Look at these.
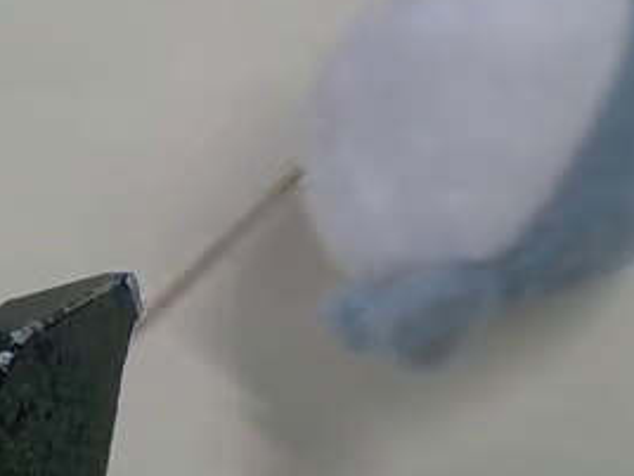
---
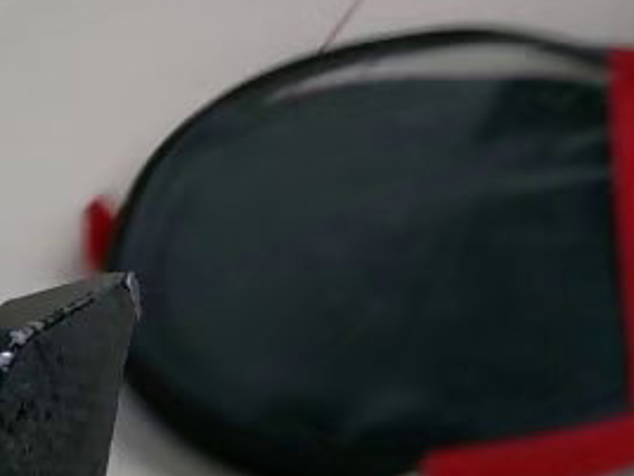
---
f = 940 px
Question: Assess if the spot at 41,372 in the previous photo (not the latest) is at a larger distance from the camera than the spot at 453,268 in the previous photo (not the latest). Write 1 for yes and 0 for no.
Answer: 0

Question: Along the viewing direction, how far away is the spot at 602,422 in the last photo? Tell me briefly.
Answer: The depth is 0.223 m.

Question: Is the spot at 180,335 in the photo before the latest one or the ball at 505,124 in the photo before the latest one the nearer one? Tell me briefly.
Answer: The ball at 505,124 in the photo before the latest one, I think.

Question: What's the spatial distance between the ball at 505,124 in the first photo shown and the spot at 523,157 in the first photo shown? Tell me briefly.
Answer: About 0.007 m.

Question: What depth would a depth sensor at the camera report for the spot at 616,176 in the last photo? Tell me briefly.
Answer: Depth: 0.278 m.

